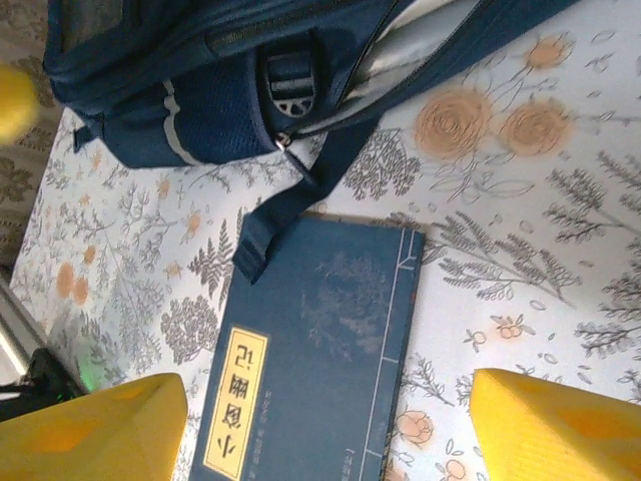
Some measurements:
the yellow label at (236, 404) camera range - 10in
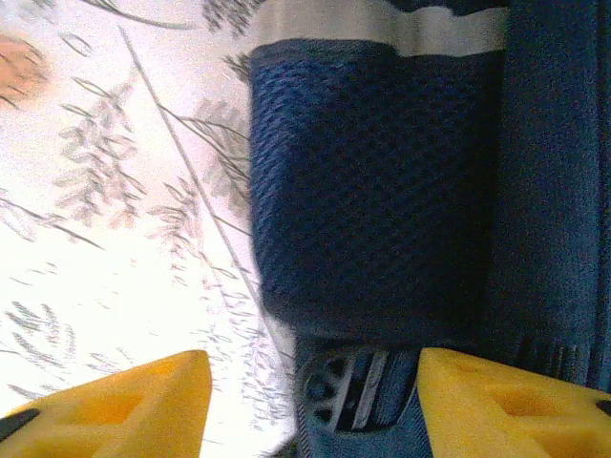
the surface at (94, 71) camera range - 4in
